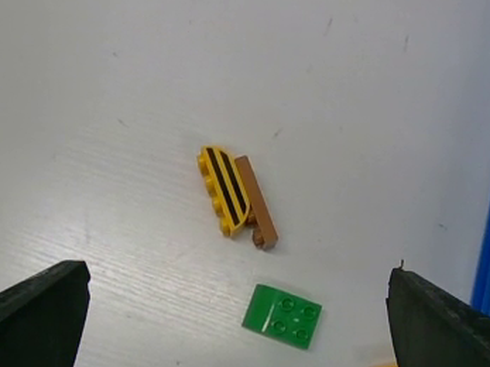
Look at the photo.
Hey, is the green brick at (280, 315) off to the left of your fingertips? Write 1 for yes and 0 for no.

0

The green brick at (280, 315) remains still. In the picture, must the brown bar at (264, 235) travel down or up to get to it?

down

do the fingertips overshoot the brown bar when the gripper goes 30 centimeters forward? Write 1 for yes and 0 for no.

1

